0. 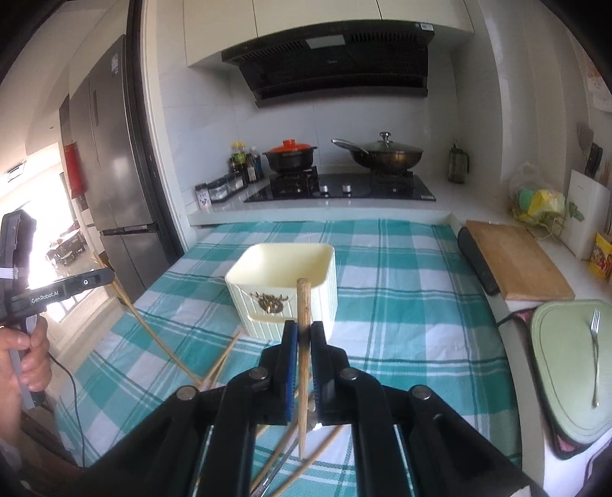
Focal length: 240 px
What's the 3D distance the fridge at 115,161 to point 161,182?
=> Close to 40.9 cm.
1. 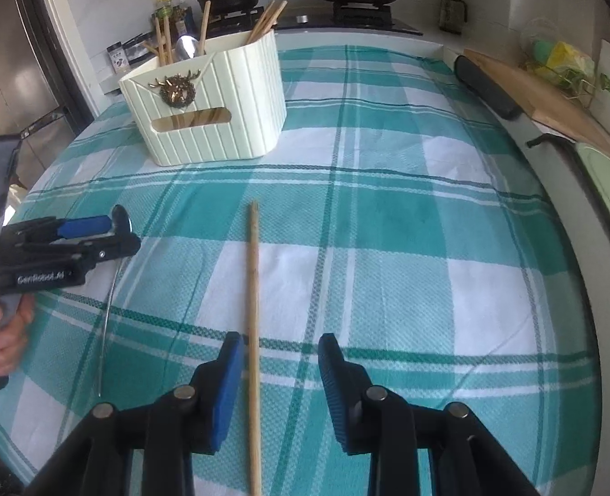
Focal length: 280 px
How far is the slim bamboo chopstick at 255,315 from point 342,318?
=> I'd say 5.6 cm.
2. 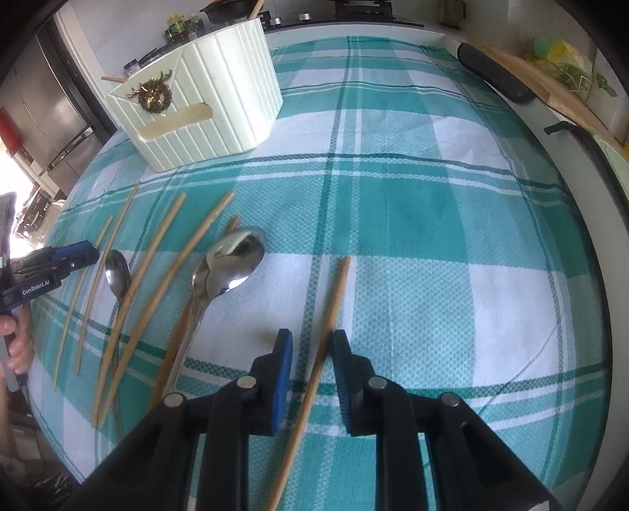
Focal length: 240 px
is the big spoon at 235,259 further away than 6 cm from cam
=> yes
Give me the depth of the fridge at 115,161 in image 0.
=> Close to 80.4 cm.
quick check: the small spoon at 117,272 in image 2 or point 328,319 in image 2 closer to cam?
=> I'd say point 328,319 in image 2.
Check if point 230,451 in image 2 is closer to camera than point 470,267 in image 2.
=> yes
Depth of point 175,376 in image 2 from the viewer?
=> Around 12.6 cm.
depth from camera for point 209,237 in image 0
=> The depth is 81.1 cm.
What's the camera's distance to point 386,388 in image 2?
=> I'd estimate 7.5 cm.
